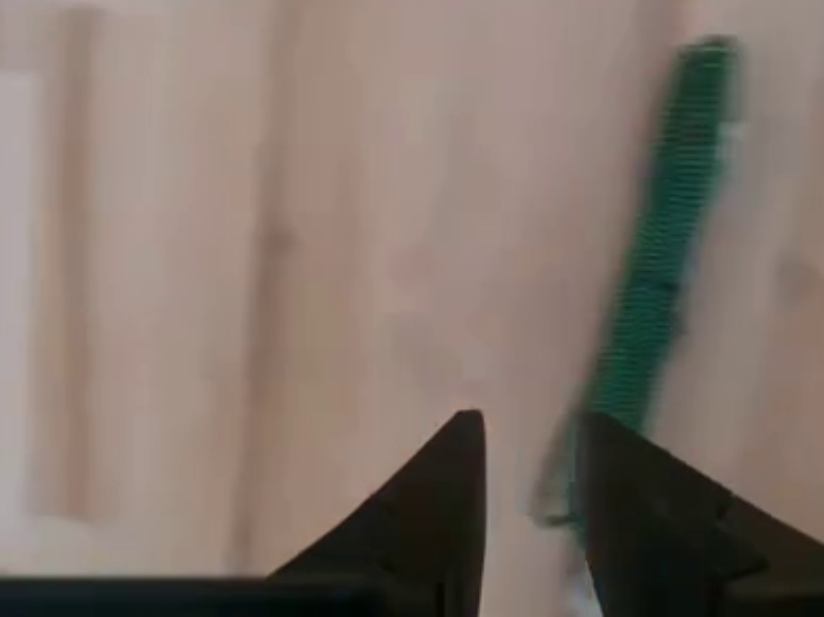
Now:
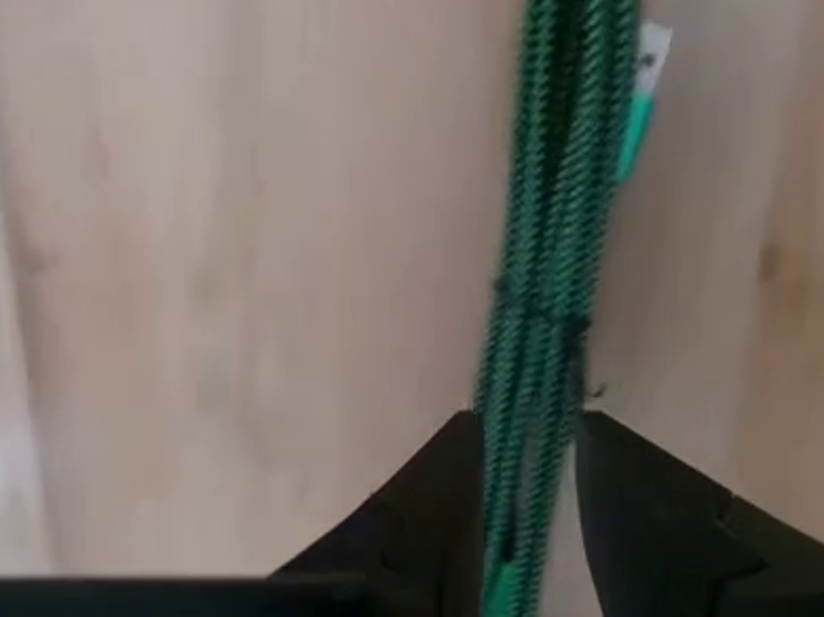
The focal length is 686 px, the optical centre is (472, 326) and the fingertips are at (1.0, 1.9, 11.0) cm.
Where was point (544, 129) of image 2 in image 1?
[656, 179]
